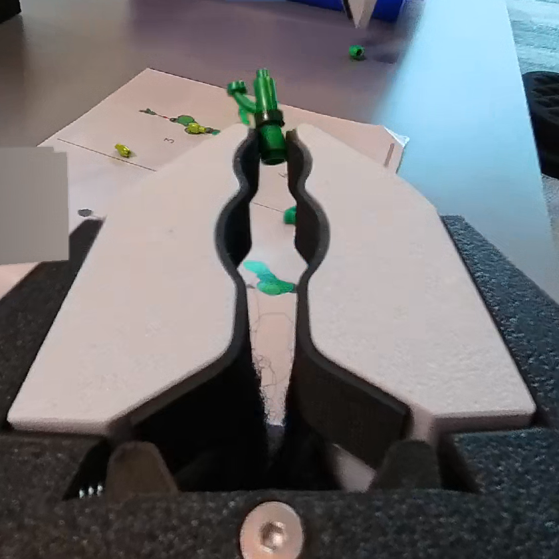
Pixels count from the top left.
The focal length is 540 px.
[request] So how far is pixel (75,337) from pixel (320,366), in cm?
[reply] 3.4 cm
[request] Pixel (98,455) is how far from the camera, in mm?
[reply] 67 mm
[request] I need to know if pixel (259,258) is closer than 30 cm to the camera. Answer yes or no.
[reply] yes
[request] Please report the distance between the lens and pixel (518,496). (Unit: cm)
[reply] 6.2 cm
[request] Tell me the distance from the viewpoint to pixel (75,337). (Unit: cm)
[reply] 7.7 cm
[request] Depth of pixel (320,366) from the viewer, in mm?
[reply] 74 mm
